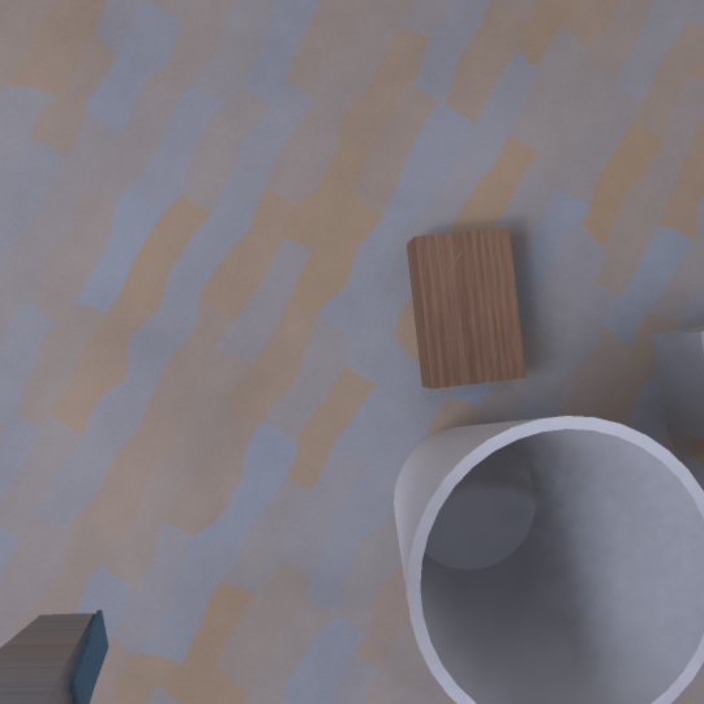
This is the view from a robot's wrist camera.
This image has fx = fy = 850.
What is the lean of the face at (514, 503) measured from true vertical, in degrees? About 90°
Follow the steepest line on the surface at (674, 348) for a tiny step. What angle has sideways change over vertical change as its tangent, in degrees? About 0°
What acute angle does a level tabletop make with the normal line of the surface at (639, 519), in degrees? About 6°
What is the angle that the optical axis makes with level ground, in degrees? About 85°
